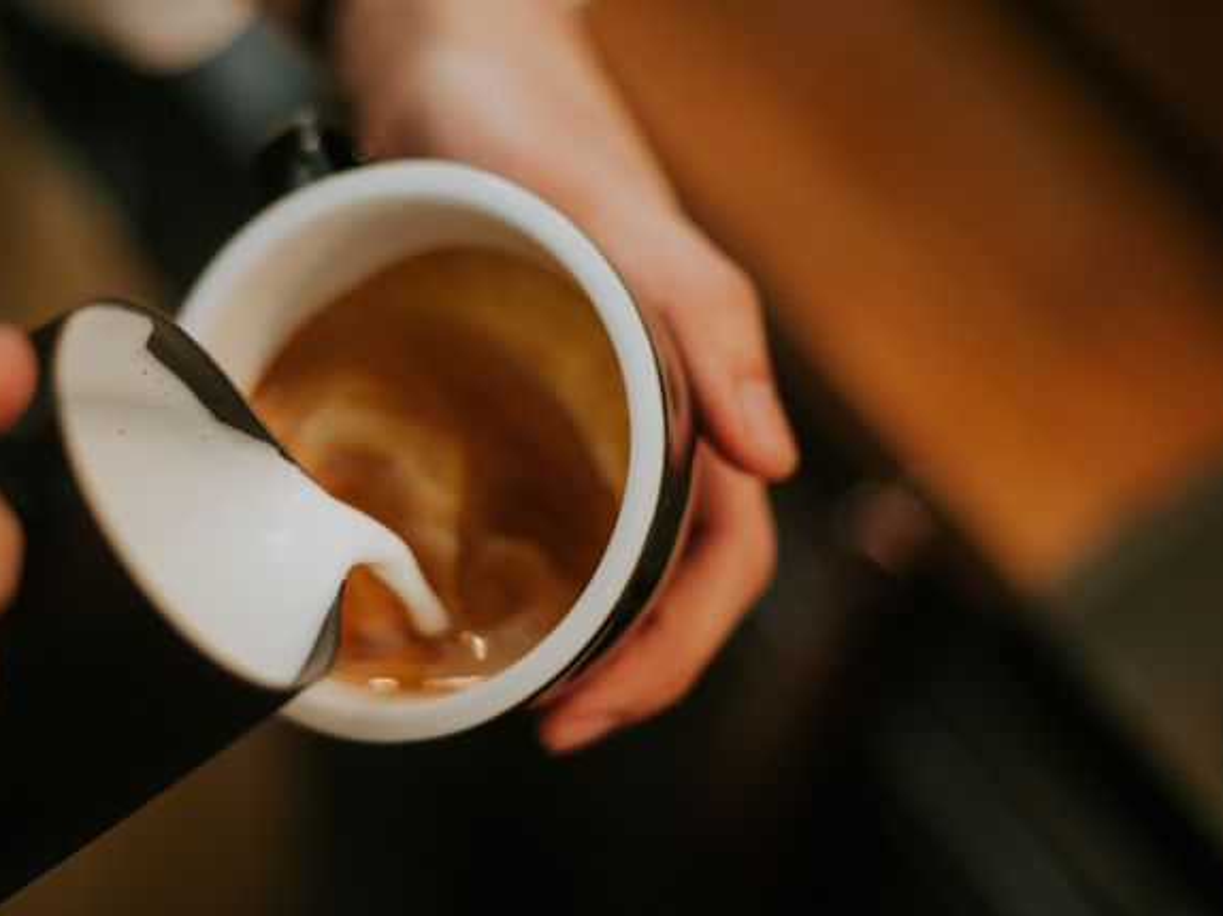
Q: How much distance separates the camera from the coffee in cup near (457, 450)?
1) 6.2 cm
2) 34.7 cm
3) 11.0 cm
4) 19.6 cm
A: 2
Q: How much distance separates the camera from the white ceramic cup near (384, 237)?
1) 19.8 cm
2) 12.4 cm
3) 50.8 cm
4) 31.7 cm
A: 4
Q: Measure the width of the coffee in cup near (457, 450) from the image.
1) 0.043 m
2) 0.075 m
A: 2
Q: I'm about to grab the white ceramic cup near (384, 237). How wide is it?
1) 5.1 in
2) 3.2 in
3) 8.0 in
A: 2
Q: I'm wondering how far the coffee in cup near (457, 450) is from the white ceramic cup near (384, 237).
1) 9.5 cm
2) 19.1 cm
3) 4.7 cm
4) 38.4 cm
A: 3
